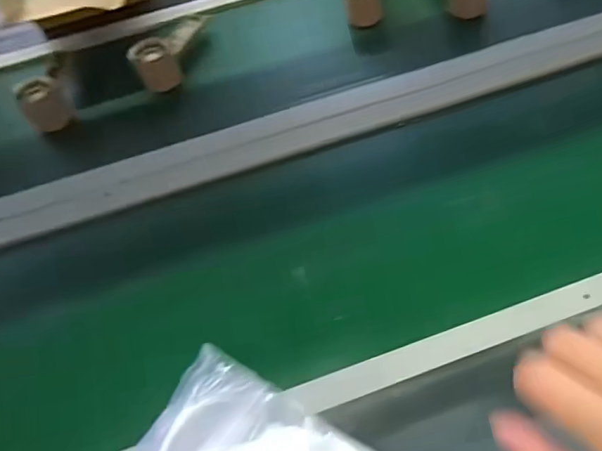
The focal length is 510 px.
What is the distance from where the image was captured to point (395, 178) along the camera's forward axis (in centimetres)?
109.0

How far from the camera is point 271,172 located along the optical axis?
1039 millimetres

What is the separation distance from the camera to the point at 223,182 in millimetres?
987

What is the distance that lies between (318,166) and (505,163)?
0.39 m

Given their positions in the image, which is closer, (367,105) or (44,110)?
(44,110)

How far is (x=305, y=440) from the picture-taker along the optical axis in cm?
46.1

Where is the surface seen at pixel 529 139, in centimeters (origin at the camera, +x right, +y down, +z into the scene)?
(46.3, -17.6, 98.6)

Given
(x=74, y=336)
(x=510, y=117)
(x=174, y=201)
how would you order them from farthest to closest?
(x=510, y=117), (x=174, y=201), (x=74, y=336)

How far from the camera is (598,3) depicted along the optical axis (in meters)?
0.86

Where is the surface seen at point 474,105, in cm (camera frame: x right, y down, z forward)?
(37.2, -25.7, 106.3)

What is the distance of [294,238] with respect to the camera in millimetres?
1047

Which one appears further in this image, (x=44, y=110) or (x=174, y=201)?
(x=174, y=201)

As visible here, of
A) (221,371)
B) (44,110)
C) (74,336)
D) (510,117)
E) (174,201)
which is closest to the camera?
(221,371)

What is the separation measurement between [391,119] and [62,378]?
0.78 metres

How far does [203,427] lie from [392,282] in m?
0.67

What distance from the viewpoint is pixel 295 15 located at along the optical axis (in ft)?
3.17

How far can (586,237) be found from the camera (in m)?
0.92

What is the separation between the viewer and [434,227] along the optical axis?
3.480 ft

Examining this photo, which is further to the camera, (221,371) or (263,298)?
(263,298)

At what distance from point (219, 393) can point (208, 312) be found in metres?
0.47

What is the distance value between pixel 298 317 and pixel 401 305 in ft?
0.72

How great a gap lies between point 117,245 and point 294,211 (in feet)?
1.18

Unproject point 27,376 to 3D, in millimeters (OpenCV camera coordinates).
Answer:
(-316, 178, 635)
